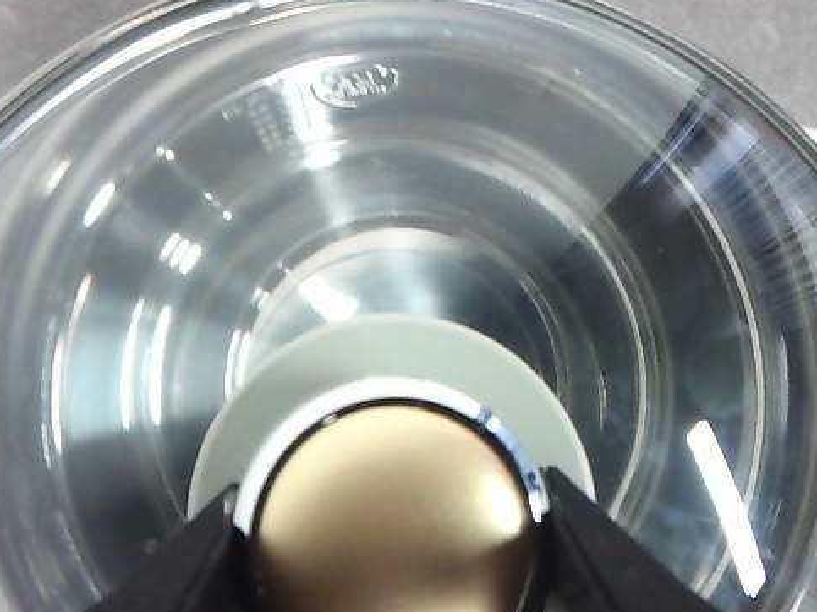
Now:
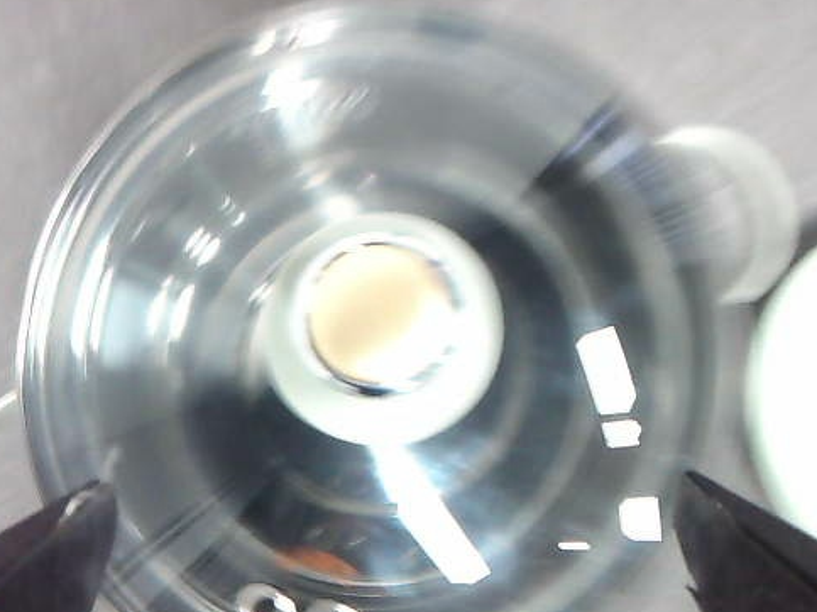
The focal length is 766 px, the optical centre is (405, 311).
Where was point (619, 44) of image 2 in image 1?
[697, 2]
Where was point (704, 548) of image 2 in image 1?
on the gripper
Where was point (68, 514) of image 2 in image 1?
on the gripper
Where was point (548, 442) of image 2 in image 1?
hidden
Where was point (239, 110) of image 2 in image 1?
[225, 87]
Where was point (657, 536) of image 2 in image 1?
out of view
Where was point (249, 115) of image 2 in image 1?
[238, 94]
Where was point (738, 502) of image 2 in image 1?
on the gripper
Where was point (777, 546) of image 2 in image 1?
on the gripper
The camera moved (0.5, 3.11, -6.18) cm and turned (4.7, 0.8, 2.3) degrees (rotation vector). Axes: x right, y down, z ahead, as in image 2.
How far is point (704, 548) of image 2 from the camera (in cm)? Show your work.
Same point in image 1: it moves with the camera, so can't triangulate
Depth by eye ≈ 10.5 cm
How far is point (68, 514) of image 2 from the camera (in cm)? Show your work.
Same point in image 1: it moves with the camera, so can't triangulate
Depth by eye ≈ 9.5 cm
